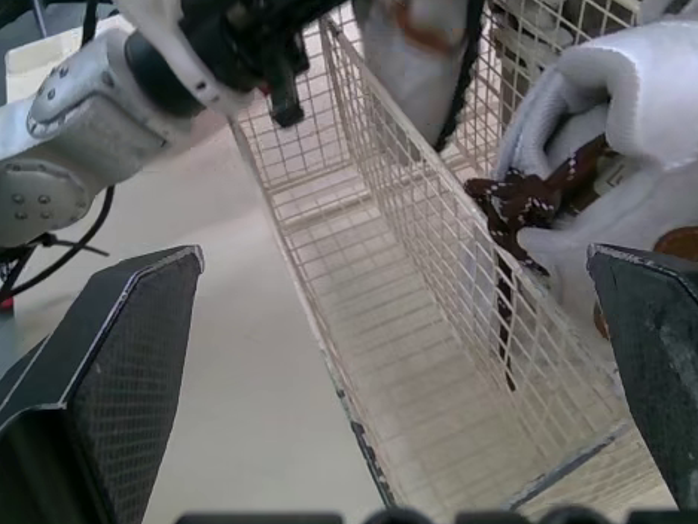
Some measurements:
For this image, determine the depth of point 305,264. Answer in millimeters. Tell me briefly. I'd say 385 mm.
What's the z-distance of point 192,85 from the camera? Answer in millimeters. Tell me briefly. Roughly 243 mm from the viewpoint.
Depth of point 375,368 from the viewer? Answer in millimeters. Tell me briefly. 329 mm or so.
